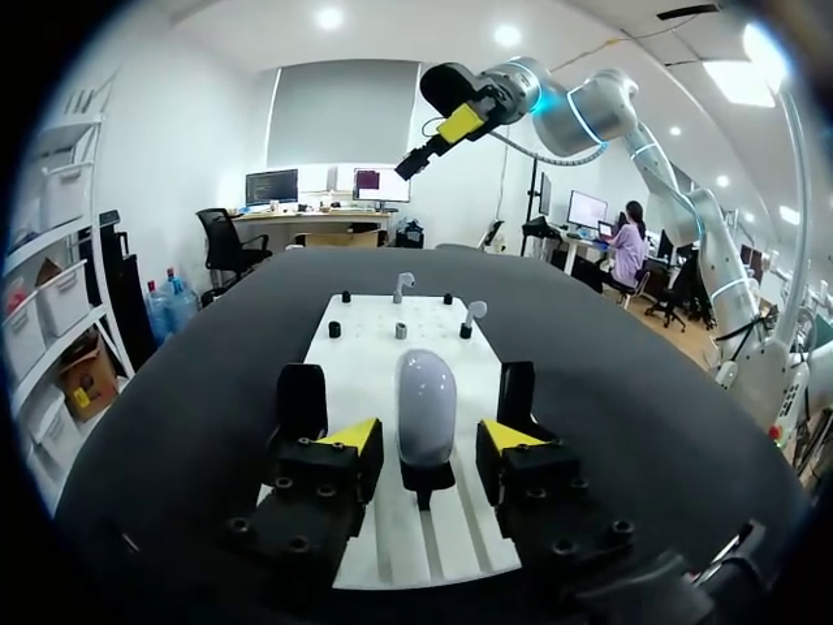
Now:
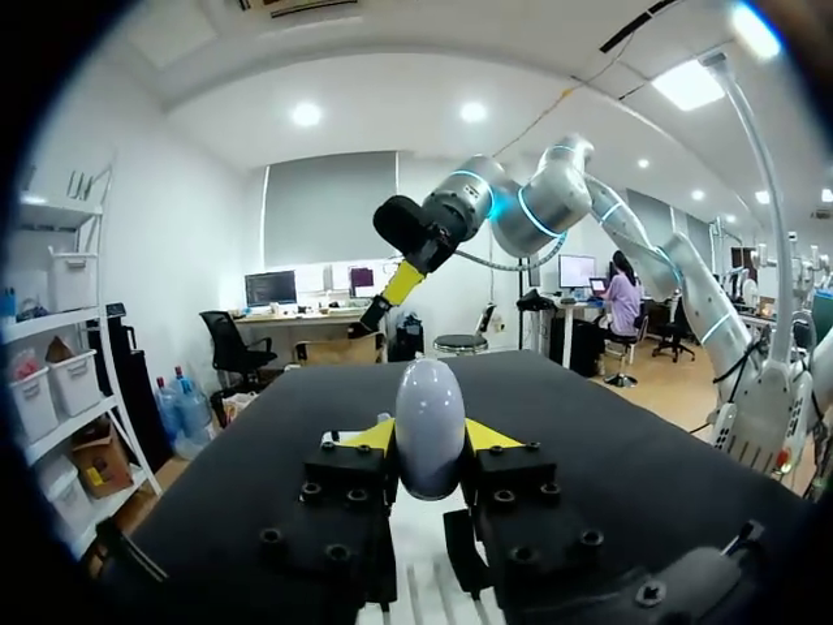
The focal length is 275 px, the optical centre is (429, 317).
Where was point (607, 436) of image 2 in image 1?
[629, 345]
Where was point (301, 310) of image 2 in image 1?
[301, 208]
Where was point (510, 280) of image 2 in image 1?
[519, 204]
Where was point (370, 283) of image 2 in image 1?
[375, 186]
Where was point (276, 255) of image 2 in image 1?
[280, 155]
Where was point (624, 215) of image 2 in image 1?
[657, 155]
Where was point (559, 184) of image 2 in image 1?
[611, 94]
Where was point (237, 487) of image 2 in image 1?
[223, 355]
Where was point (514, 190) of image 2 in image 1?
[562, 92]
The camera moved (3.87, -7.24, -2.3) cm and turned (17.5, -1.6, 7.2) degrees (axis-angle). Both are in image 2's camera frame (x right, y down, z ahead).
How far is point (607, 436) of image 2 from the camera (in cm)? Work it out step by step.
Same point in image 1: (629, 345)
Lens distortion: too large to triangulate
Depth ≈ 28.3 cm
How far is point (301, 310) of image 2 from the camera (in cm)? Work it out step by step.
Same point in image 1: (301, 208)
Lens distortion: too large to triangulate
Depth ≈ 231.0 cm
